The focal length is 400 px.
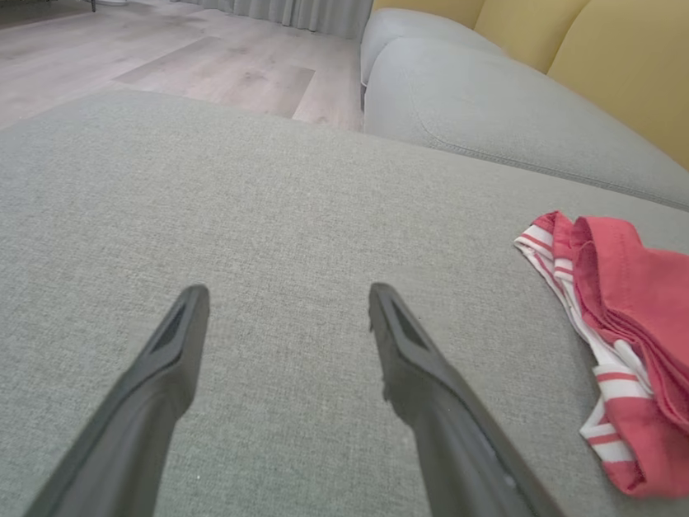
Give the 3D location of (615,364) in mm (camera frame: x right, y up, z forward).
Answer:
(135, -53, 217)

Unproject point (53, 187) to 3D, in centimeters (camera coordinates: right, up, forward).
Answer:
(-19.7, 4.9, 24.7)

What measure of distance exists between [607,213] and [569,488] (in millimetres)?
300

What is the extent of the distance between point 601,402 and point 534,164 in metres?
0.520

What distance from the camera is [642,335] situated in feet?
0.701

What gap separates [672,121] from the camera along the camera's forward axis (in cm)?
93.8

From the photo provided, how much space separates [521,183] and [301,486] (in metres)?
0.366

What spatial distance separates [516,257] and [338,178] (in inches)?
5.70

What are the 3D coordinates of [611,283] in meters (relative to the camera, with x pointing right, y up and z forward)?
(0.144, -0.014, 0.237)

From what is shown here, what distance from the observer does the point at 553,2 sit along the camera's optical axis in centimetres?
161.9

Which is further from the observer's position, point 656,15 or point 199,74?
point 199,74

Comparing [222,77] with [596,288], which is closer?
[596,288]

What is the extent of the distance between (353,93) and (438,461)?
214.8cm

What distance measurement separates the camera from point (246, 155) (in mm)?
335

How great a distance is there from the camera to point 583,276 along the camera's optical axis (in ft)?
0.844

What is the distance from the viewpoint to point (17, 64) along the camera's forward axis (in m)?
1.363

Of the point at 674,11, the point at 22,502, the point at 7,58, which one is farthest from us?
the point at 7,58

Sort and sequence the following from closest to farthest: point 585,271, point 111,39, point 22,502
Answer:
1. point 22,502
2. point 585,271
3. point 111,39

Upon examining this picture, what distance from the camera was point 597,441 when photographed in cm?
19.8

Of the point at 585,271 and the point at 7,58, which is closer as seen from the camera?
the point at 585,271

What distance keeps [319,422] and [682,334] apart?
19.6cm

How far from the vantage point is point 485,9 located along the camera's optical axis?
2.418m

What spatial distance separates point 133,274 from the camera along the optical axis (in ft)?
0.669
